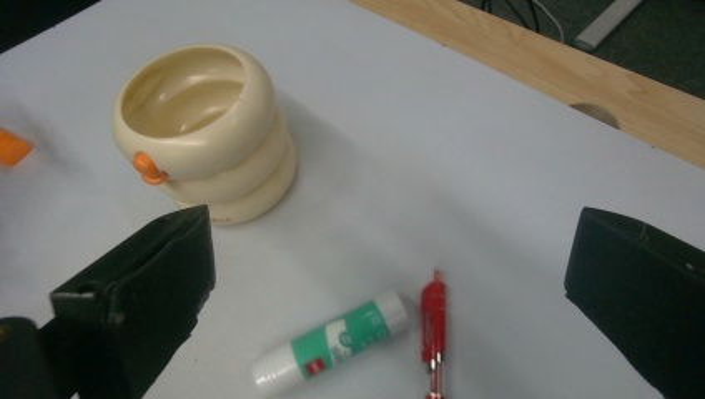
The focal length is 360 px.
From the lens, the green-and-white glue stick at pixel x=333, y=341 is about 21.1 centimeters away.
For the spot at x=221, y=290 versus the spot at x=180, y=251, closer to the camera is the spot at x=180, y=251.
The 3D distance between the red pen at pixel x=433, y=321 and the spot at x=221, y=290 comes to 14.8 centimeters.
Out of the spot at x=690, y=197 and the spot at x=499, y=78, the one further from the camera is the spot at x=499, y=78.
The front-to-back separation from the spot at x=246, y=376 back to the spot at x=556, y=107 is 8.2 centimeters.
